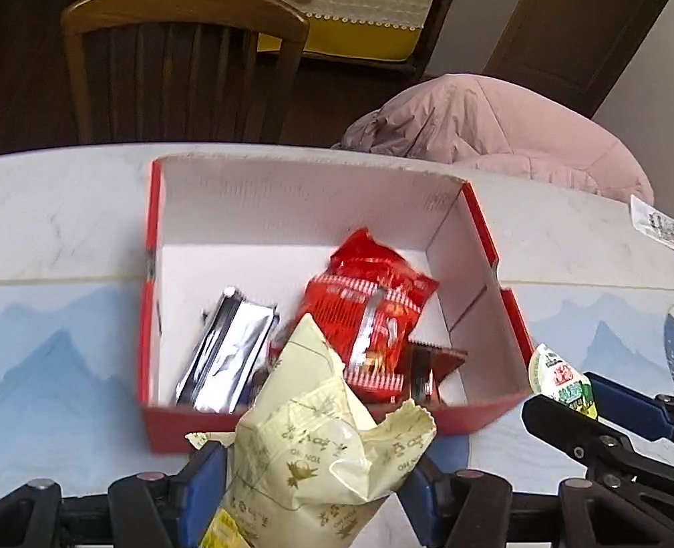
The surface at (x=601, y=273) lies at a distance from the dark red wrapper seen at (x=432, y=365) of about 35.8 cm.
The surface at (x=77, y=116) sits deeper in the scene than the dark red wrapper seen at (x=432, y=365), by 46.2 cm.
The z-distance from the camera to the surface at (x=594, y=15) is 201.0 cm.
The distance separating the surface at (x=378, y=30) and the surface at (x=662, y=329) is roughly 164.9 cm.
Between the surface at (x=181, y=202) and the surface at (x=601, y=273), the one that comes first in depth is the surface at (x=181, y=202).
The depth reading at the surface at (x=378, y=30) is 183.1 cm.
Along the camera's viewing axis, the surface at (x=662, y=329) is 58.5 cm out.
